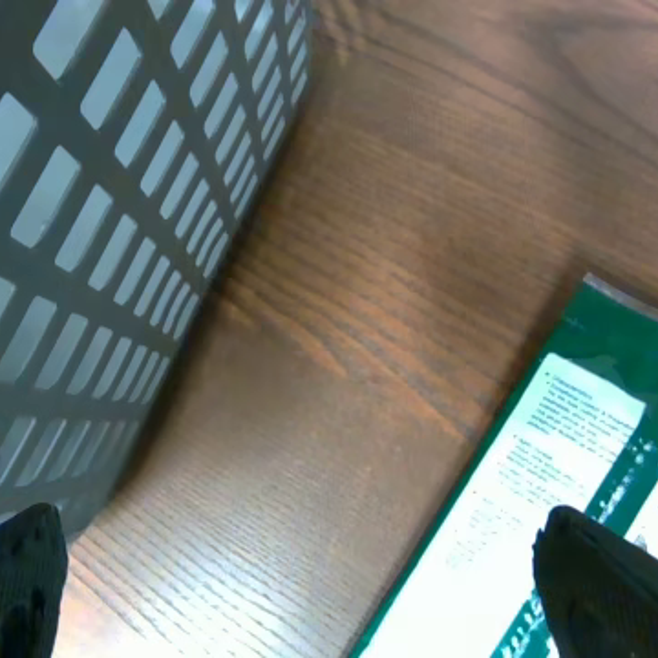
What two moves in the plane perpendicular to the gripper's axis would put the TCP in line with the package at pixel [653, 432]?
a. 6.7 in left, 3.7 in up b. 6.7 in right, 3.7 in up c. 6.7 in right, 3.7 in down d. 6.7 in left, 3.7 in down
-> c.
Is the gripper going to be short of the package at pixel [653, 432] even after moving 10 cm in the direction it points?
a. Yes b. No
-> a.
